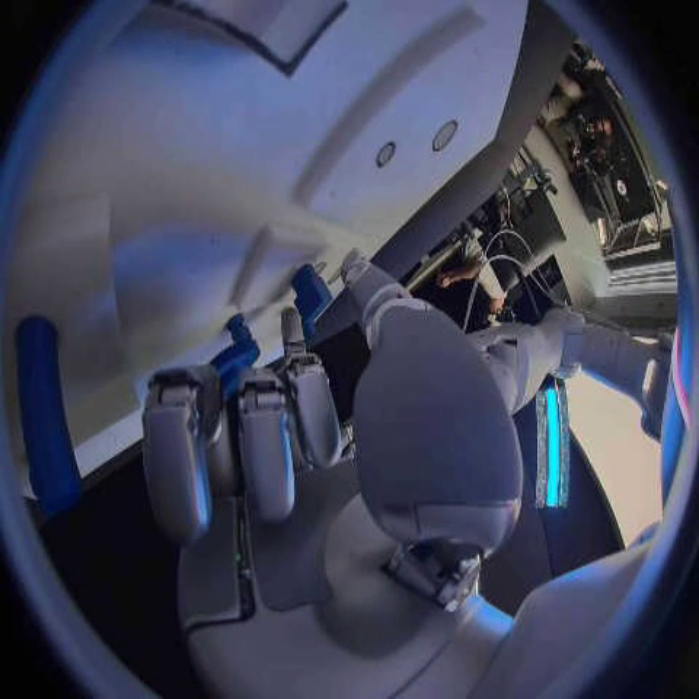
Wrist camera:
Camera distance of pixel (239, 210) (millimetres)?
Roughly 65 millimetres.
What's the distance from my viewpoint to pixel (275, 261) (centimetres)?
Pixel (275, 261) sits about 10.0 centimetres away.
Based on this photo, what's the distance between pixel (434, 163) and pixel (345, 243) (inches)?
Roughly 3.4 inches in a straight line.
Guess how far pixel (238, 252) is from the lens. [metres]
0.083 metres from the camera.
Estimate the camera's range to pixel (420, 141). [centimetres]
It's 8.2 centimetres away.
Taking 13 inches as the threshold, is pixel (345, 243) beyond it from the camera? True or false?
false
